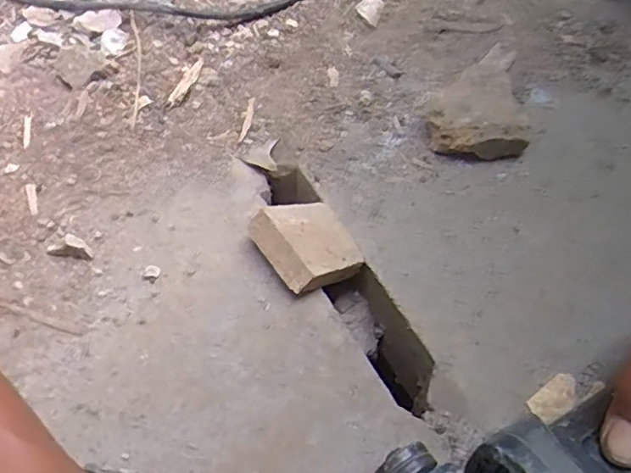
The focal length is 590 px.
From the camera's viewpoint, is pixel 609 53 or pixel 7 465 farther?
pixel 609 53

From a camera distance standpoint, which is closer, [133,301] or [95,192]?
[133,301]

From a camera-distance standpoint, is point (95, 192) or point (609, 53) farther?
point (609, 53)

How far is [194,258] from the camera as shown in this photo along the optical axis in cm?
38.1

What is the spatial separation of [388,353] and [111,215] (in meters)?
0.212

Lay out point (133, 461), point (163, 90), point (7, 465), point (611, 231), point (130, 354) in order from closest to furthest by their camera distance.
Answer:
point (7, 465)
point (133, 461)
point (130, 354)
point (611, 231)
point (163, 90)

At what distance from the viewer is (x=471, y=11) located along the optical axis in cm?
50.9

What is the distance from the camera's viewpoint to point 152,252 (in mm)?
385

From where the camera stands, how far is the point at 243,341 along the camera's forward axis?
35.1 centimetres

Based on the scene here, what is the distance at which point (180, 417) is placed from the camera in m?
0.328

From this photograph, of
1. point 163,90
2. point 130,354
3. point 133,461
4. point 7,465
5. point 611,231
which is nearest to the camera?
point 7,465

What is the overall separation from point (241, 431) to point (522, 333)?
17.8 centimetres

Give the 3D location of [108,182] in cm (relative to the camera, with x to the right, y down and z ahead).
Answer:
(-14.5, -3.8, 41.1)

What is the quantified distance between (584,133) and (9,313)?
1.366 feet

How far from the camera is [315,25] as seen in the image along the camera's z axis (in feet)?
1.614

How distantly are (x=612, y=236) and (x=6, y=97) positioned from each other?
45.0 centimetres

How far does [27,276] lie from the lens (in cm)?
37.2

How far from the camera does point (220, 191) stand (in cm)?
41.2

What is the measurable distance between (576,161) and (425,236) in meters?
0.134

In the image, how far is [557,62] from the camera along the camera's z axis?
0.476m

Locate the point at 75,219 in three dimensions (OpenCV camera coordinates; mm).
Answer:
(-161, -11, 395)

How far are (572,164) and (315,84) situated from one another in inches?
7.90

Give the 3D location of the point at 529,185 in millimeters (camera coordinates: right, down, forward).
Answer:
(151, -36, 417)
